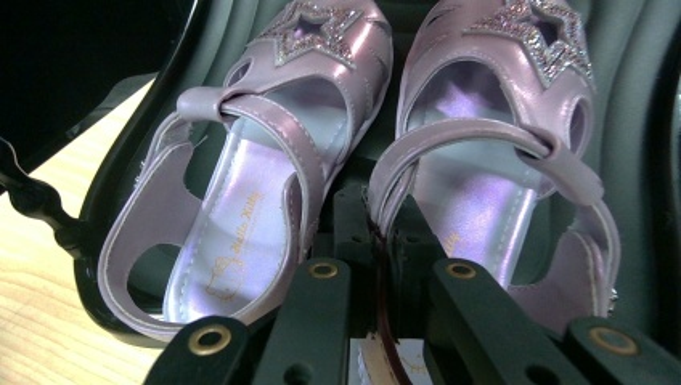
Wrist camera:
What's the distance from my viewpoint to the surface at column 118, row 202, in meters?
around 0.191 m
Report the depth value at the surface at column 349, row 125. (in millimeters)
around 143 mm
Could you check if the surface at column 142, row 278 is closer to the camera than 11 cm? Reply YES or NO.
NO
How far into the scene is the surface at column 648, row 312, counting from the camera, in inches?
around 4.9 in
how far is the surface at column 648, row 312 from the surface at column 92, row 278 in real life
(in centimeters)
around 23.9 cm
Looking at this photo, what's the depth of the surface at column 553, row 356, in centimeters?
around 5.0 cm
